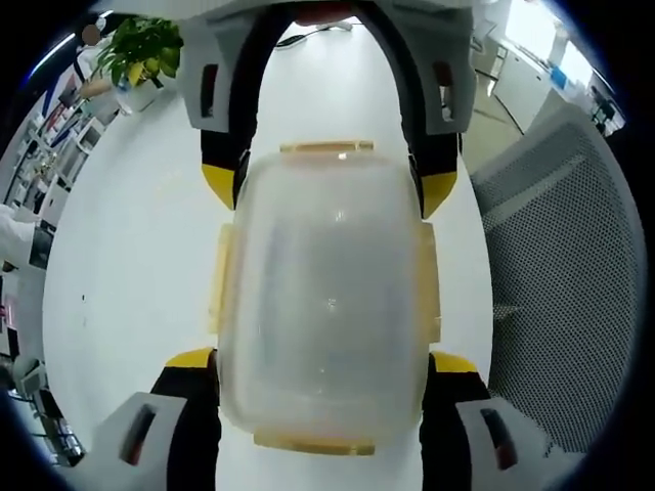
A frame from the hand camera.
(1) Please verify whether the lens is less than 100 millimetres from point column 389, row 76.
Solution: no
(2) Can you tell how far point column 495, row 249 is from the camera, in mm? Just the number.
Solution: 185
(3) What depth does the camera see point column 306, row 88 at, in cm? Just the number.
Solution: 27
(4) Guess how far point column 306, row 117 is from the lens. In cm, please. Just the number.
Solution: 25
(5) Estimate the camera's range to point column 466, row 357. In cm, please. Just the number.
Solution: 14
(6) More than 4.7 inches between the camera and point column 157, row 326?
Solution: yes
